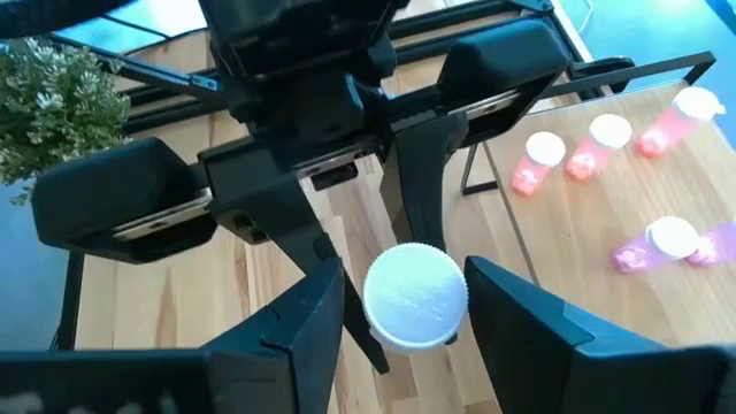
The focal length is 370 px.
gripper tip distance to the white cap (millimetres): 15
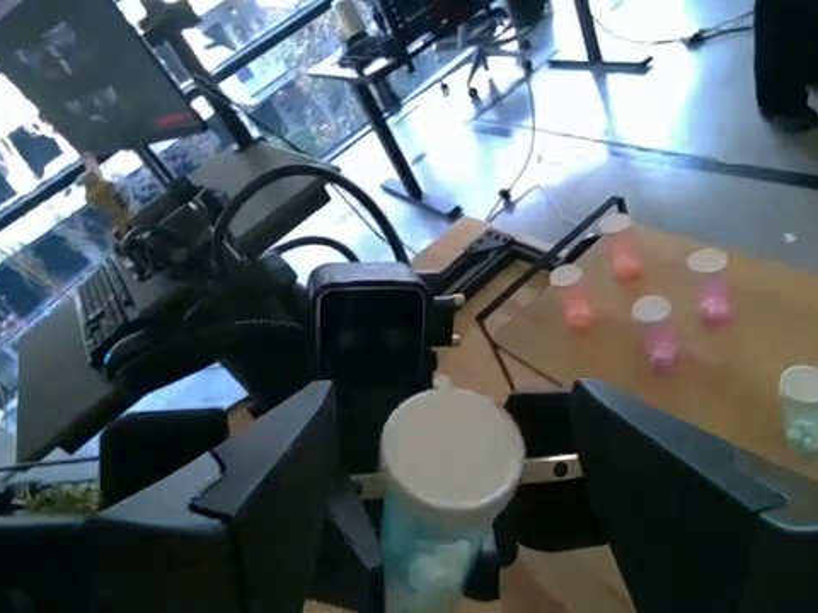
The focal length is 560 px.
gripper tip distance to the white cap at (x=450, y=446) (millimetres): 14
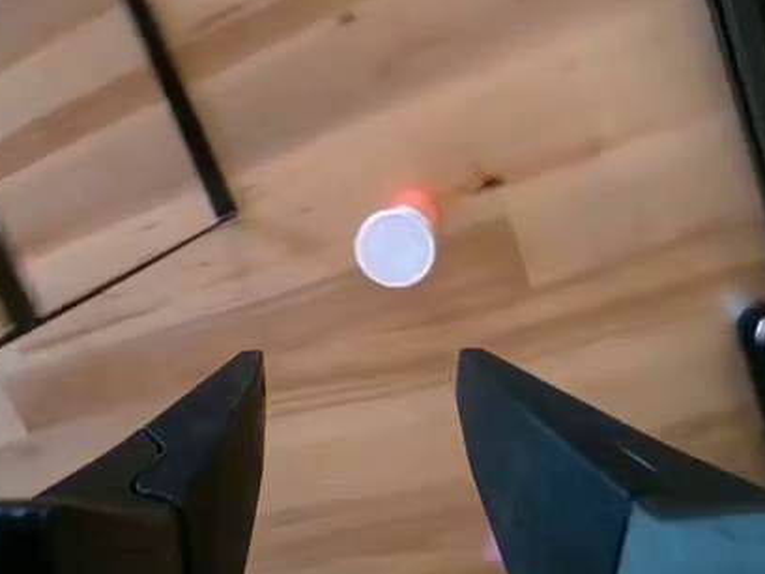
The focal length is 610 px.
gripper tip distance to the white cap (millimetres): 101
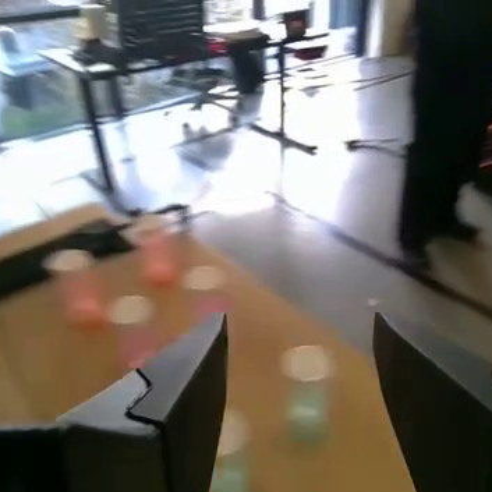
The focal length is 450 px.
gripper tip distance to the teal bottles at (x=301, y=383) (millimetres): 146
